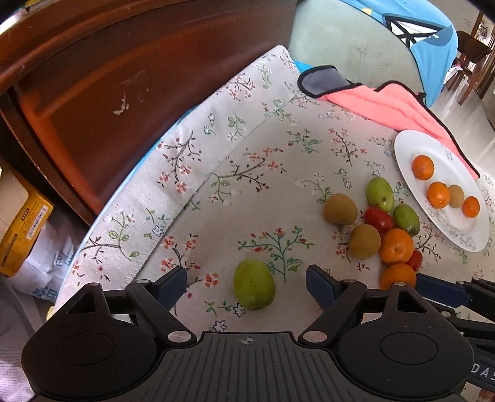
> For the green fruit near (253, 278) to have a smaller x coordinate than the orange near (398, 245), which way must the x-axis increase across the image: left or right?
right
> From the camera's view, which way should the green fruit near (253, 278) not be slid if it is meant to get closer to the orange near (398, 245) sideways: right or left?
left
